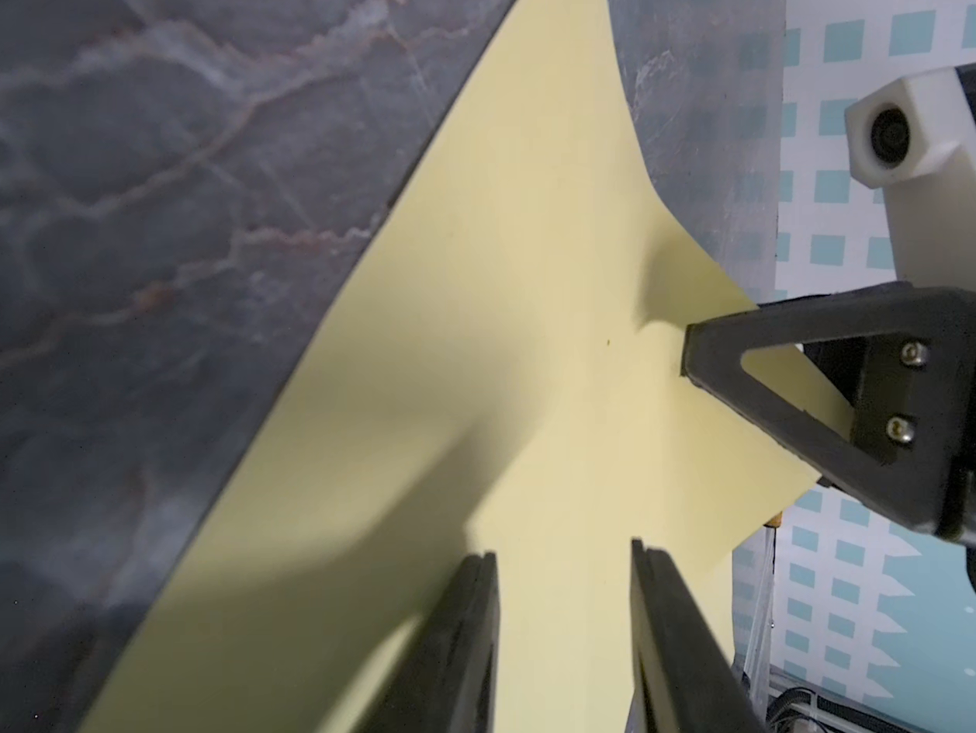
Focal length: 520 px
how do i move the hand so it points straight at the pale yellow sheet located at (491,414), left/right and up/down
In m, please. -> 0.012 m to the left / 0.025 m up
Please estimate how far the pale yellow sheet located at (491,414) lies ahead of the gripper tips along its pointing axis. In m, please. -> approx. 0.016 m
